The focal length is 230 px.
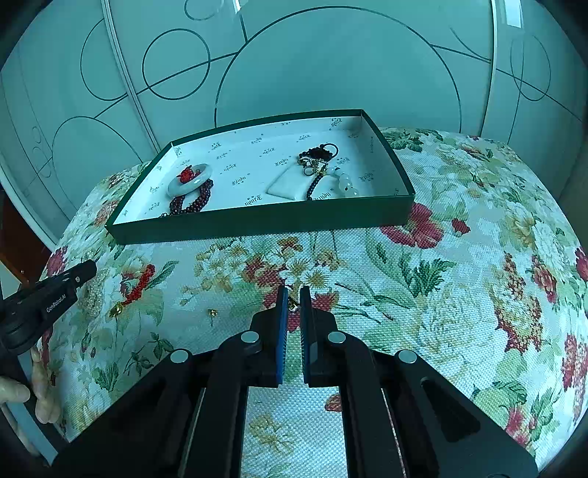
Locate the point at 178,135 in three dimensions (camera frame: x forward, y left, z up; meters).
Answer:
(0.396, 0.242, 0.213)

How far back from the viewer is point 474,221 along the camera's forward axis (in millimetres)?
176

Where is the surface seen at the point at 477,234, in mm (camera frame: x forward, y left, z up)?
(165, -176, 2)

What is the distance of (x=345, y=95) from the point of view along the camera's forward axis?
32.8 cm

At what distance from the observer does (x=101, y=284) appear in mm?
191

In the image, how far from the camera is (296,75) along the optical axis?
12.08 inches

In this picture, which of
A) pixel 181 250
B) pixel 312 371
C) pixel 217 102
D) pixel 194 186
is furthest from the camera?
pixel 217 102

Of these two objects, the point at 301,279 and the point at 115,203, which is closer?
the point at 301,279

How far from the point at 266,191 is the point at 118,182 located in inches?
14.66

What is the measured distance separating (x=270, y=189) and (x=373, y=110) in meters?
0.263

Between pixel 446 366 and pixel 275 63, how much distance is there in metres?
0.434

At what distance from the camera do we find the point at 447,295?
0.137 metres

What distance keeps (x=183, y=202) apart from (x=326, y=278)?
0.650 ft

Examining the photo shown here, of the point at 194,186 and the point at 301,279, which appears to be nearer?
the point at 301,279

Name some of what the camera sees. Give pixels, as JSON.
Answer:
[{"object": "small gold earring", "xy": [293, 303]}]

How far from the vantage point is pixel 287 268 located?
176 millimetres

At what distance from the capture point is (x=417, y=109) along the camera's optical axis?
1.065ft

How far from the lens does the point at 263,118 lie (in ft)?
1.024
